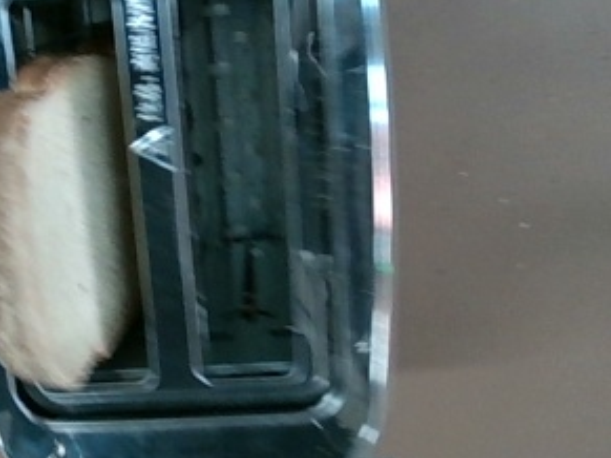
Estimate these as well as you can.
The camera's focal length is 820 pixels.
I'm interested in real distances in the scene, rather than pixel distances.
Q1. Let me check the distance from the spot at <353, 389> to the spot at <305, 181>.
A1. My estimate is 7.8 cm.

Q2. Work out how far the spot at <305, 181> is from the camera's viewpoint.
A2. The spot at <305, 181> sits about 27.1 cm away.

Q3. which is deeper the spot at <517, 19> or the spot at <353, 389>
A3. The spot at <517, 19> is more distant.

